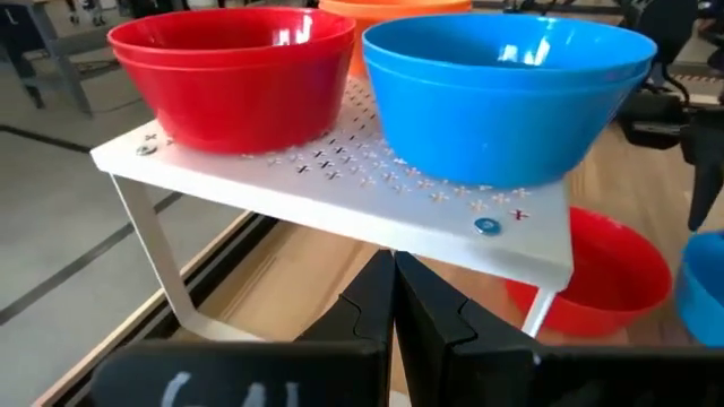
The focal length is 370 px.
i need the depth for pixel <103, 107>
Give it in centimetres. Just the number.
279.2
For the log: distance between pixel <24, 100> and pixel <487, 172>? Give it in centimetres. Just the number.
404.3
Can you tell how far pixel <312, 114> is from the camera? Give it in centimetres. Just the number.
19.0
Hey, which is nearer the camera, pixel <40, 232> or pixel <344, 193>?
pixel <344, 193>
How far is pixel <312, 114> from pixel <344, 193>? Give it in centimetres. Just the number.
5.4
